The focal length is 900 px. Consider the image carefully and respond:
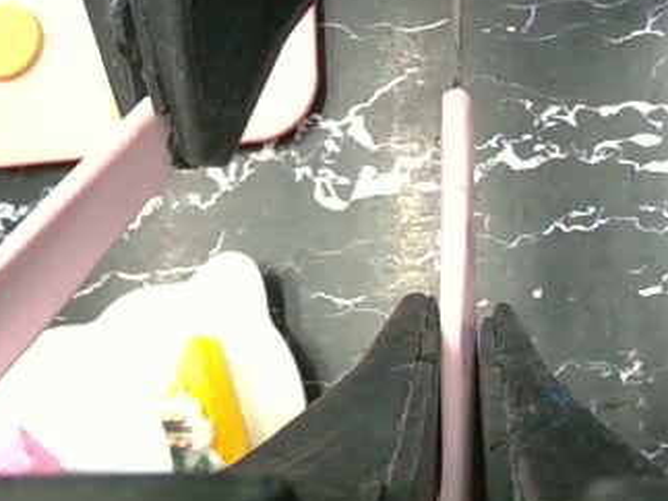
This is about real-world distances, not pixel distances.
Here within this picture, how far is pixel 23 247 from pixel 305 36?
0.376 meters

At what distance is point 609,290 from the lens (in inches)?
17.68

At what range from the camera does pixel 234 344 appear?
1.589 ft

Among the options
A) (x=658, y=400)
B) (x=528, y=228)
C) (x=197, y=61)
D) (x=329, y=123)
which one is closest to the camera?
(x=197, y=61)

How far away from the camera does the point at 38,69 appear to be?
0.545 meters

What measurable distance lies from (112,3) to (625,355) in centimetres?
35.6

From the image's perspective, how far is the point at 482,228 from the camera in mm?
470

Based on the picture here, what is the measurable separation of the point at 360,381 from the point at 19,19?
501 mm

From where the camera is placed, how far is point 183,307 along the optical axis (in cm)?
49.0

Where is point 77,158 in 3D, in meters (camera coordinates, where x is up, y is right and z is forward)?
(0.052, -0.140, 0.524)

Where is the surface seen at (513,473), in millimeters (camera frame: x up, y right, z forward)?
(-20, 16, 78)

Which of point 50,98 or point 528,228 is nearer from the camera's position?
point 528,228

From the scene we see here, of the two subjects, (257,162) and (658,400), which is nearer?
(658,400)

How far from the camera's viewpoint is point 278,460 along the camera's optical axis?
0.084 m

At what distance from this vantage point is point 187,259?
1.673 feet

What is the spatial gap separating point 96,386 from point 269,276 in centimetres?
10.6

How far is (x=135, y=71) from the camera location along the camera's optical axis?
0.535 ft

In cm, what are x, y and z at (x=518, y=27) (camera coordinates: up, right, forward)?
(12.3, 10.2, 48.0)

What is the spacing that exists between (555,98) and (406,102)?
0.268 feet

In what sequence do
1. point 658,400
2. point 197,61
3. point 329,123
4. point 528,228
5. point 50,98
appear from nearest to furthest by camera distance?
point 197,61
point 658,400
point 528,228
point 329,123
point 50,98

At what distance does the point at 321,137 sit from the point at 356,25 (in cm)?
6.7

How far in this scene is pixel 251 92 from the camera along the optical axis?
17.4 cm
